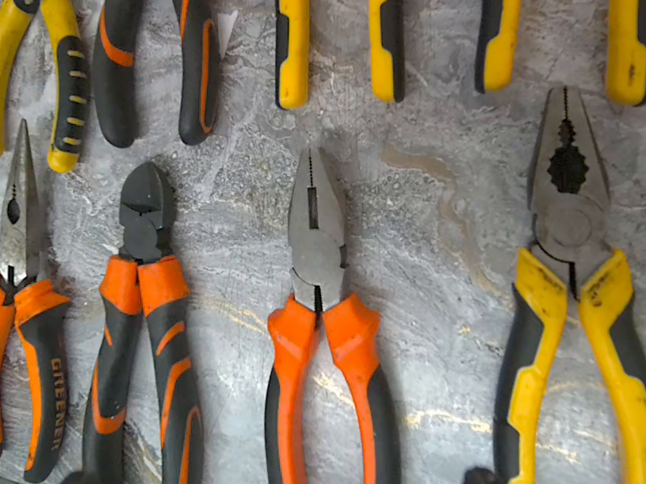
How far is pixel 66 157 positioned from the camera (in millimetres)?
245

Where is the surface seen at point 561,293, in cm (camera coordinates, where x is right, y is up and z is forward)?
(7.8, -1.5, 18.4)

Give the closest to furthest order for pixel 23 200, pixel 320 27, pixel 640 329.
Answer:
pixel 640 329, pixel 320 27, pixel 23 200

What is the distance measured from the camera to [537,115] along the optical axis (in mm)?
196

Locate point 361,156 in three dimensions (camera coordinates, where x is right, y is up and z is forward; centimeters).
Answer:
(1.5, 3.3, 21.7)

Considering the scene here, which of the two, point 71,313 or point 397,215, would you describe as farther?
point 71,313

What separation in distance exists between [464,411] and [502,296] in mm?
45

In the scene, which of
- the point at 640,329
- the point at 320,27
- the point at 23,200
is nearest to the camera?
the point at 640,329

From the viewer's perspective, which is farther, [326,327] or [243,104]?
[243,104]

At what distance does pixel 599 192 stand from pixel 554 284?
3.1 centimetres

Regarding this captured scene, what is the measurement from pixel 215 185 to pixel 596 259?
152mm

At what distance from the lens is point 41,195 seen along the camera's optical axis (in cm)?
26.8

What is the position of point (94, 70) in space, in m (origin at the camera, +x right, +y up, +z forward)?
(-0.104, 0.073, 0.229)

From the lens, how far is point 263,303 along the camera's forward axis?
0.776ft

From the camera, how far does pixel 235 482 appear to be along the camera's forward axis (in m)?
0.249

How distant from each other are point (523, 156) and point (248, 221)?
115 mm

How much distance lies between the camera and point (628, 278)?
18.0 centimetres

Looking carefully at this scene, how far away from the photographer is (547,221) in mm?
185

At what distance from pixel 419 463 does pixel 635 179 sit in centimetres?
12.8

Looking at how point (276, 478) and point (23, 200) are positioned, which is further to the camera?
point (23, 200)

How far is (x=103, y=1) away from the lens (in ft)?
0.806

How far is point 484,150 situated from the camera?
0.203 meters

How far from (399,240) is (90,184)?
0.155m
